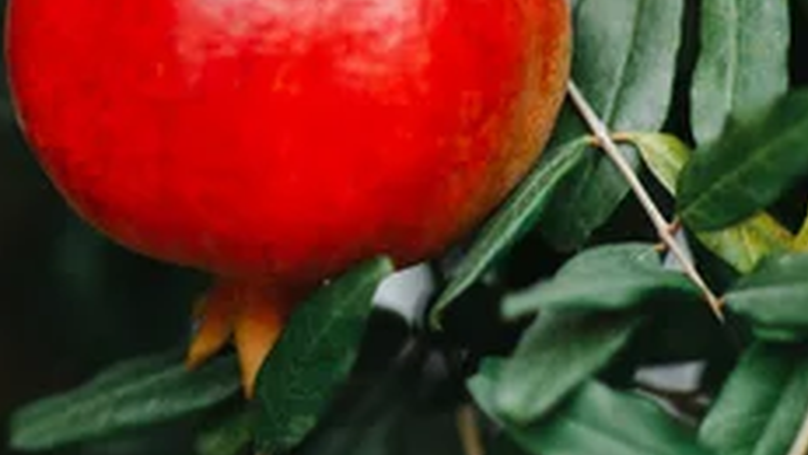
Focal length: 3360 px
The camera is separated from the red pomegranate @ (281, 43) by 48.9 cm.
